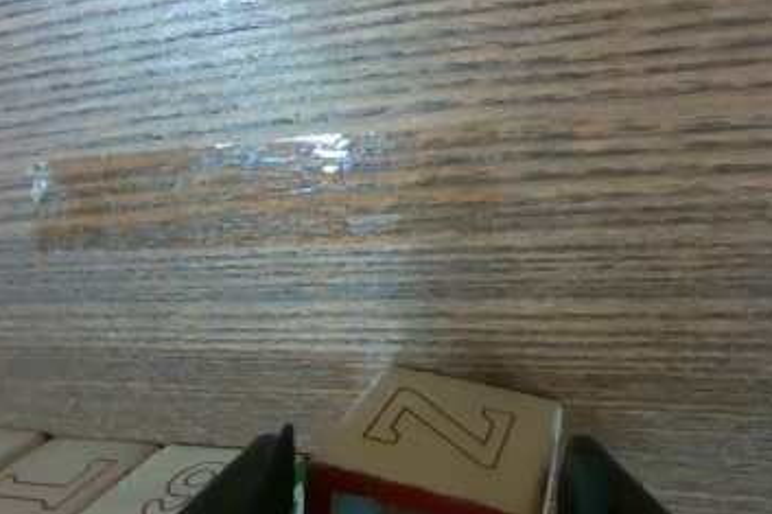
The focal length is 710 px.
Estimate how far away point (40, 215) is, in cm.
13.4
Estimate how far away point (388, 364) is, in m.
0.12
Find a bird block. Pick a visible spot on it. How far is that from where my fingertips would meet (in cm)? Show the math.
Where the fingertips would meet: pixel (424, 468), depth ≈ 9.5 cm
Bird block: pixel (429, 475), depth ≈ 8.8 cm
Forward = object depth - fingertip depth = 8.8 - 9.5 = -0.7 cm
Right of the fingertips ≈ 0.1 cm
Down from the fingertips ≈ -0.2 cm
Straight-line distance = √(forward² + right² + down²) = √((-0.7)² + 0.1² + (-0.2)²) = 0.7 cm
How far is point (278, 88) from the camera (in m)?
0.11
